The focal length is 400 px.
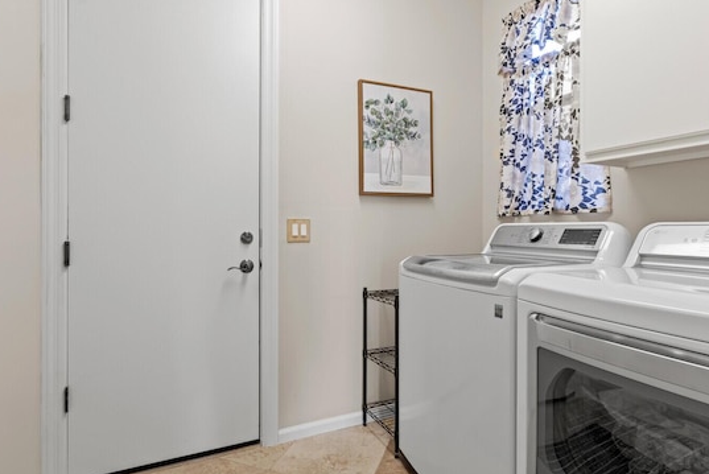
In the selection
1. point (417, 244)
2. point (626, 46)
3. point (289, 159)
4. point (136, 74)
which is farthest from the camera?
point (417, 244)

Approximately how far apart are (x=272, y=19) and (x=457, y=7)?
1258mm

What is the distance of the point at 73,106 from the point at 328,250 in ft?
4.31

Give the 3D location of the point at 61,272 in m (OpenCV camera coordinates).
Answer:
(-1.21, 0.15, 1.59)

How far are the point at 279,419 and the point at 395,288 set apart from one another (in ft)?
3.10

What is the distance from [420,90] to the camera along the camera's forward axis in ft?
7.79

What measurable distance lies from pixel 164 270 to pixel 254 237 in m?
0.43

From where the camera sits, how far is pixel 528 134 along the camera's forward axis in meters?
2.23

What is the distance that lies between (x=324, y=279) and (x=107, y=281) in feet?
3.32

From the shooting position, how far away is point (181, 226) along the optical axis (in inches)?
70.8

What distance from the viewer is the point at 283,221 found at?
6.66 feet

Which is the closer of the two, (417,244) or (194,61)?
(194,61)

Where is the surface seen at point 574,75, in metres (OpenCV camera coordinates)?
(1.07, -0.79, 1.97)

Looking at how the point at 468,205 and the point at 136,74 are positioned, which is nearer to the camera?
the point at 136,74

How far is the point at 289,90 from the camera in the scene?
2.03 metres

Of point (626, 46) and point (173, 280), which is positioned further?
point (173, 280)

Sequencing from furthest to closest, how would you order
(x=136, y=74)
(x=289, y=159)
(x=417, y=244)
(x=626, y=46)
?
1. (x=417, y=244)
2. (x=289, y=159)
3. (x=136, y=74)
4. (x=626, y=46)

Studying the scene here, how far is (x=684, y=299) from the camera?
32.5 inches

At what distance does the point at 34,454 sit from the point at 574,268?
2.09 metres

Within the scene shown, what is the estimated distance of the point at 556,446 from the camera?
111 cm

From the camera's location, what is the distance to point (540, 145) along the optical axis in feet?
7.10

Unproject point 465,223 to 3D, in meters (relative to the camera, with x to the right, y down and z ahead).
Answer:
(0.70, -0.09, 2.56)

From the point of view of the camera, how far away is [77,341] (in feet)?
5.34
